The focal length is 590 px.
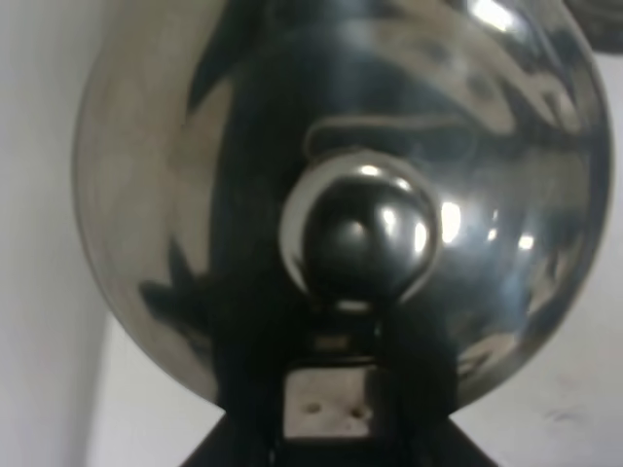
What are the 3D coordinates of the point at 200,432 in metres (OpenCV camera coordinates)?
(-0.067, 0.114, 0.344)

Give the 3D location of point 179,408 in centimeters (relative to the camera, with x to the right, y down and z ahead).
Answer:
(-8.0, 10.0, 34.6)

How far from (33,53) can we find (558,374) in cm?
31.4

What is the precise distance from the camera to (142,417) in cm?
36.0

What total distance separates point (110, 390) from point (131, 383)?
0.063ft

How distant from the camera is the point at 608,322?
23.3 cm

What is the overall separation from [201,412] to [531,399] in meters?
0.183

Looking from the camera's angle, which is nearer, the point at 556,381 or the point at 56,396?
the point at 556,381

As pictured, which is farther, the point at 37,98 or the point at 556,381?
the point at 37,98

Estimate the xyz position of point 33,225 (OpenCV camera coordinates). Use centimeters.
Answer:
(-17.3, -0.7, 36.5)

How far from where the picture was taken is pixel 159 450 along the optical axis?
0.361 metres

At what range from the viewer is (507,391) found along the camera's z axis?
25.8 cm

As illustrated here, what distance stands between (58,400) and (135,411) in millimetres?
65

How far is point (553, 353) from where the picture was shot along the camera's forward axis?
0.245 m

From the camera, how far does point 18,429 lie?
413mm

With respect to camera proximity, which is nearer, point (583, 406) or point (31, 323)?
point (583, 406)

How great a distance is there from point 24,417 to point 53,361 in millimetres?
58

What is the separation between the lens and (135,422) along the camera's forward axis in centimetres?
36.4

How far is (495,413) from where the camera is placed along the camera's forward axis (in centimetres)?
26.2

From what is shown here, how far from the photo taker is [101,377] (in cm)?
36.8

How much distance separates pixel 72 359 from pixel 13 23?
20.1 cm
